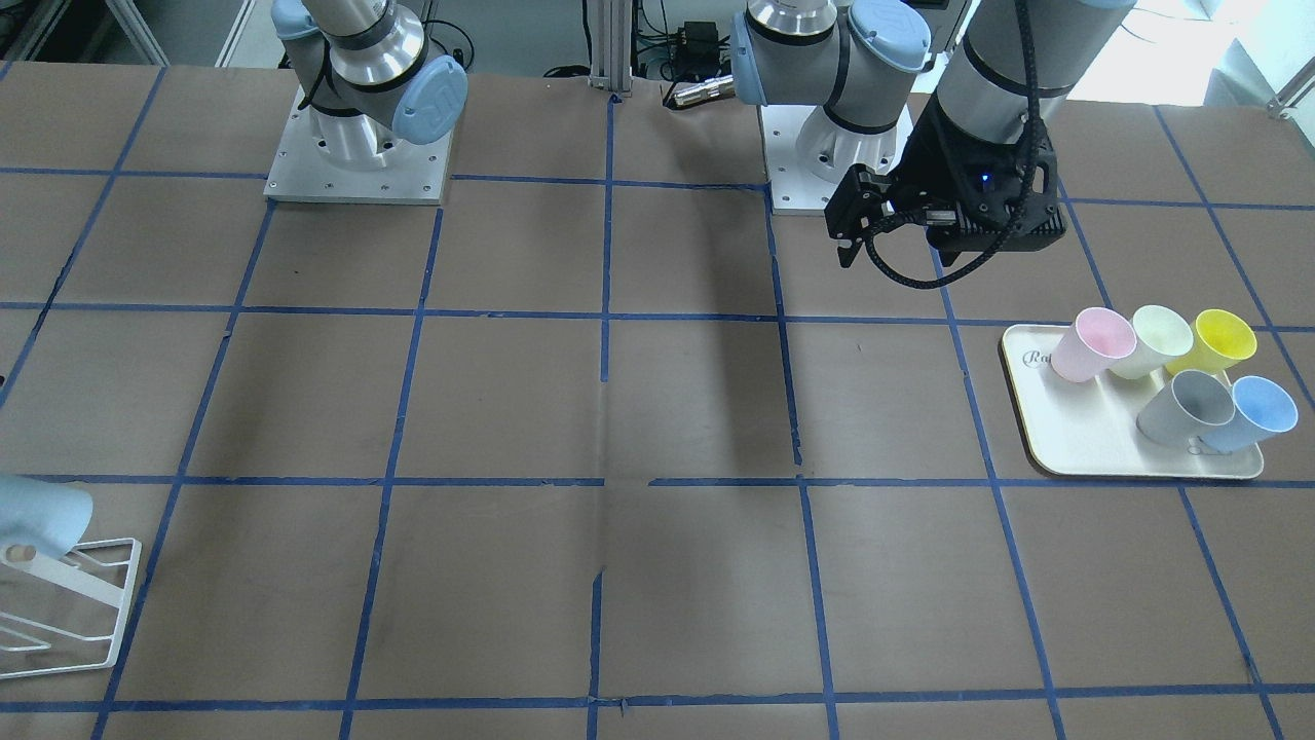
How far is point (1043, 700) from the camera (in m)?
0.752
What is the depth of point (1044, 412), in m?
0.927
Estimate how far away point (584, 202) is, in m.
1.067
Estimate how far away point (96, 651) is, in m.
0.736
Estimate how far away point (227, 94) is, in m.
1.153
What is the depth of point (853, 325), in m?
0.983
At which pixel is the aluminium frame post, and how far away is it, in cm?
(611, 21), 109.0 cm
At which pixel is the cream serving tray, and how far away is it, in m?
(1087, 429), 0.915 m
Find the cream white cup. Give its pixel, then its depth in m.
(1162, 334), 0.935 m
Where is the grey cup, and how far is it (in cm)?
(1194, 403), 88.6 cm
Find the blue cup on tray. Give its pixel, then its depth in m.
(1263, 410), 0.883 m
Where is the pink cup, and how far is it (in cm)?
(1098, 337), 93.4 cm
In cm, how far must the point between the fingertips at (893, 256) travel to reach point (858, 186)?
11.9
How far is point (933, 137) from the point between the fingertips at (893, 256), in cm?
15.9
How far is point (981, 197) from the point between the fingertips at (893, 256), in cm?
17.9
